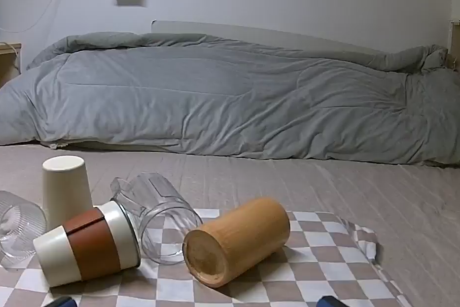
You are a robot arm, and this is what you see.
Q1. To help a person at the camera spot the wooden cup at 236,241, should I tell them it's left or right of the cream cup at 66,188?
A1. right

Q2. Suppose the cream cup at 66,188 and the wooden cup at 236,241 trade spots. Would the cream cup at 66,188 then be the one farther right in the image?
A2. yes

